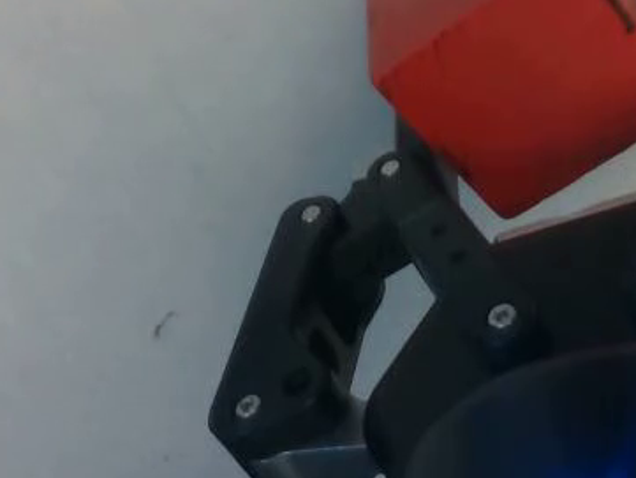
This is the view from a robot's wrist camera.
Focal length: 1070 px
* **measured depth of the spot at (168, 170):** 34 centimetres
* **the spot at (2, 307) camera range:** 38 centimetres
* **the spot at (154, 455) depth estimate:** 42 centimetres
